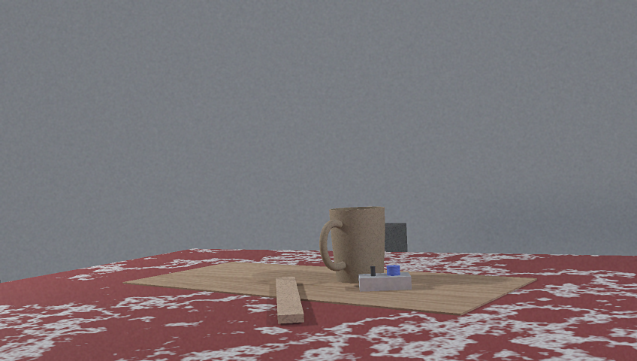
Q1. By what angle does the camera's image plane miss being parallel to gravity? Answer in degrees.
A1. approximately 0 degrees

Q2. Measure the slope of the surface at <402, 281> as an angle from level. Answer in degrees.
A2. approximately 90 degrees

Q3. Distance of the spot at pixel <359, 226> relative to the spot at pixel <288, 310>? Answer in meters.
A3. approximately 0.217 metres

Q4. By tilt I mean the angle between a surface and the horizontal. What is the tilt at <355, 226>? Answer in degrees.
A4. approximately 88 degrees

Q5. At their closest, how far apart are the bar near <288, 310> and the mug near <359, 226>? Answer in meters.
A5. approximately 0.043 metres

